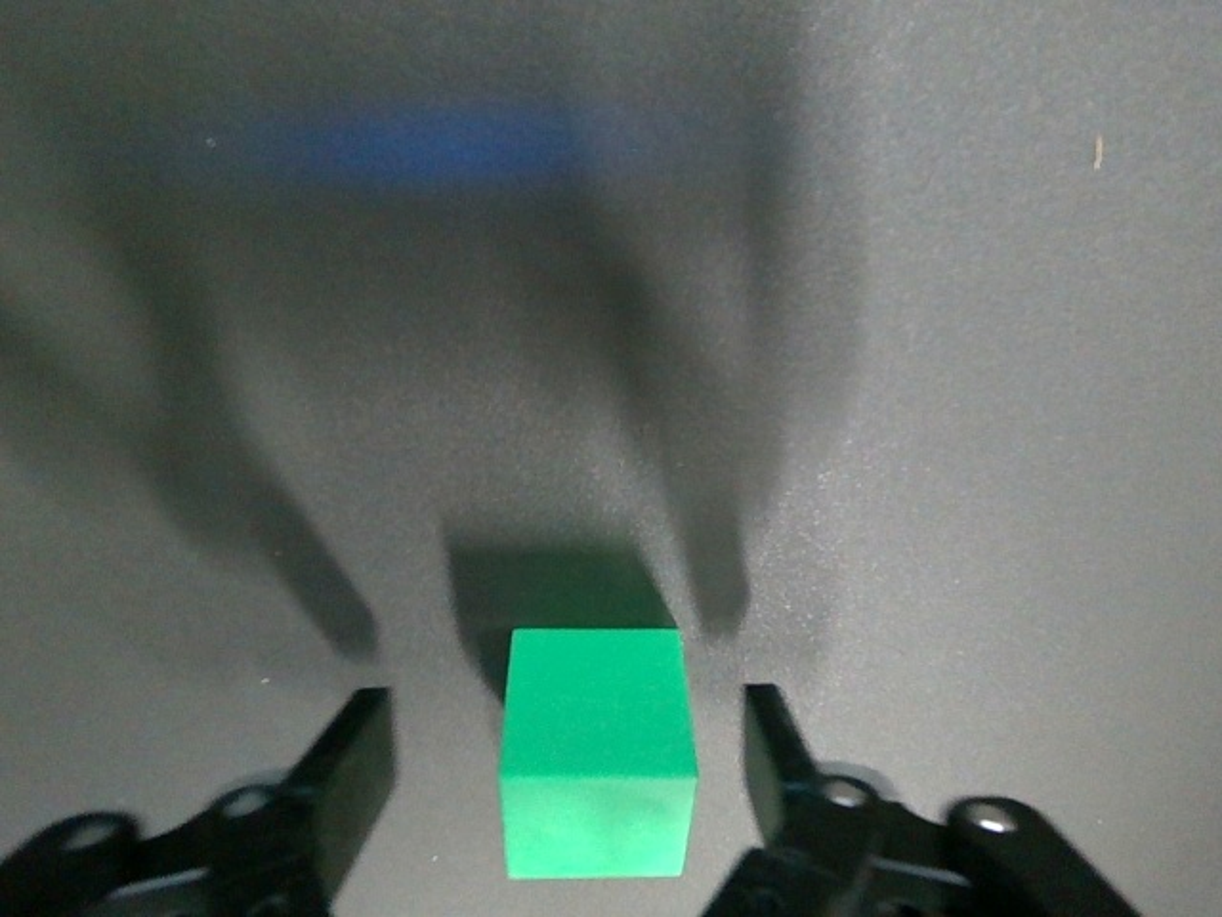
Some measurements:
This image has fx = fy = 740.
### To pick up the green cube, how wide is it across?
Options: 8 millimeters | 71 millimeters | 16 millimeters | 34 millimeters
34 millimeters

